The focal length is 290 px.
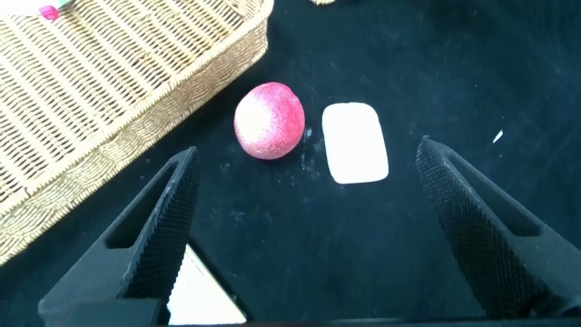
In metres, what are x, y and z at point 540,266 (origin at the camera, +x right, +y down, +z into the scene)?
(0.058, 0.024, 0.066)

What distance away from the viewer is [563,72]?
0.389m

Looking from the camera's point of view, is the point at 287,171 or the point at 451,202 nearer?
the point at 451,202

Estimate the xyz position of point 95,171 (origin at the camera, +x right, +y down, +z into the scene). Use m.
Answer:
(-0.169, 0.008, 0.260)

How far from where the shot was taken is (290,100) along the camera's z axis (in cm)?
26.2

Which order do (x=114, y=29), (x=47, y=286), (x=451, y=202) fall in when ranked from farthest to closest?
(x=114, y=29)
(x=47, y=286)
(x=451, y=202)

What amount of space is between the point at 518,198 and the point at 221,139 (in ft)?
1.126

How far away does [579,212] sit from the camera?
0.337m

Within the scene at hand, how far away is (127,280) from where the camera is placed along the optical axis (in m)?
0.065

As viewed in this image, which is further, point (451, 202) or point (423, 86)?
point (423, 86)

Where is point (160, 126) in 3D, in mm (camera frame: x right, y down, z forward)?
(-122, -35, 286)

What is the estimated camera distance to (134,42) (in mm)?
322

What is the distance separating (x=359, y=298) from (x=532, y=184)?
249mm

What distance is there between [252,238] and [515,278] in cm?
23.9

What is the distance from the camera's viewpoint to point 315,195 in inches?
12.05

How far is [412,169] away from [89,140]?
314mm

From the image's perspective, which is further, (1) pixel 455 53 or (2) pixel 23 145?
(1) pixel 455 53

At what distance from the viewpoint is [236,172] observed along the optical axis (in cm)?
30.4

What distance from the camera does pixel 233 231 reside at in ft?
0.944

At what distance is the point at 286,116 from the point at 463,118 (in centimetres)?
23.5

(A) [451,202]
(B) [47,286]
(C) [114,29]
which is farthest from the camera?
(C) [114,29]

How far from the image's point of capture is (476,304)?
0.295 metres

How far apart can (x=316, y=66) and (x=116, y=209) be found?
264 millimetres
